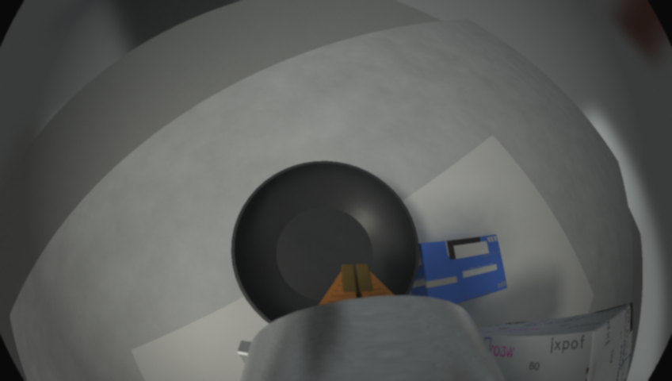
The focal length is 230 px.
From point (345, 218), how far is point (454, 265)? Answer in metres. 0.10 metres
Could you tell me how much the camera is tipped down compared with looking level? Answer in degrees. 62 degrees
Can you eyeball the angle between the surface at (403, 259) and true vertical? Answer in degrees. 36 degrees
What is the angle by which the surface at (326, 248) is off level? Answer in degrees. 0 degrees
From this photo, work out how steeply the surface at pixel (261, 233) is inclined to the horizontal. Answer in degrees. 40 degrees
